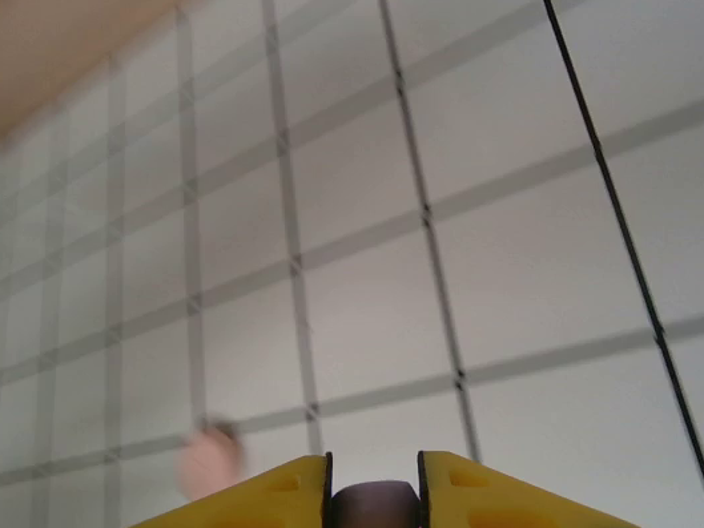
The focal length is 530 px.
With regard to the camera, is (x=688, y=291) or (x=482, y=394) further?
(x=482, y=394)

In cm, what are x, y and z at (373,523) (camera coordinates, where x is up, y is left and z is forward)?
(-4.3, -0.4, 8.6)

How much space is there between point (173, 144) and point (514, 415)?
371mm

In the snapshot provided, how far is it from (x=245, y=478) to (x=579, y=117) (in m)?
0.299

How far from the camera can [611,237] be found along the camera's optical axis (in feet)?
0.853

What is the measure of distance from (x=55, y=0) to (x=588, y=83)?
519mm

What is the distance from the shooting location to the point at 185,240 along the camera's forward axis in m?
0.435

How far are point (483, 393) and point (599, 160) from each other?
5.36 inches

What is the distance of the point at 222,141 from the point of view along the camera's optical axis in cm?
44.1

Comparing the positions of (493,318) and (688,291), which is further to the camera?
(493,318)

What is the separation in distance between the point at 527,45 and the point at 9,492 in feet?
1.862

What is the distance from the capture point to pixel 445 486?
0.074m

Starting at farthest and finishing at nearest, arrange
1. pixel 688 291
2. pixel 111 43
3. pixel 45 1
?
pixel 111 43 → pixel 45 1 → pixel 688 291

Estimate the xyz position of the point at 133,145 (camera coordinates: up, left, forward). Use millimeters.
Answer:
(113, 208, 510)

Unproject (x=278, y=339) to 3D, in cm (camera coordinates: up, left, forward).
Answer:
(-5.2, 4.9, 35.6)

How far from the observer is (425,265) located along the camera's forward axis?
31.2 cm

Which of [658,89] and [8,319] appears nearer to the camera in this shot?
[658,89]

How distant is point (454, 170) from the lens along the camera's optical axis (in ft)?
1.042

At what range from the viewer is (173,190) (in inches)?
18.09

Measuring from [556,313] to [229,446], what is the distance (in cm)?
22.5

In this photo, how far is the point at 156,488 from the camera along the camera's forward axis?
38.2cm

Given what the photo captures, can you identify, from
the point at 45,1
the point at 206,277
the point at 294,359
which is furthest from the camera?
the point at 45,1

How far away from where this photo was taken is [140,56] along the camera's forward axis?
54.4 centimetres
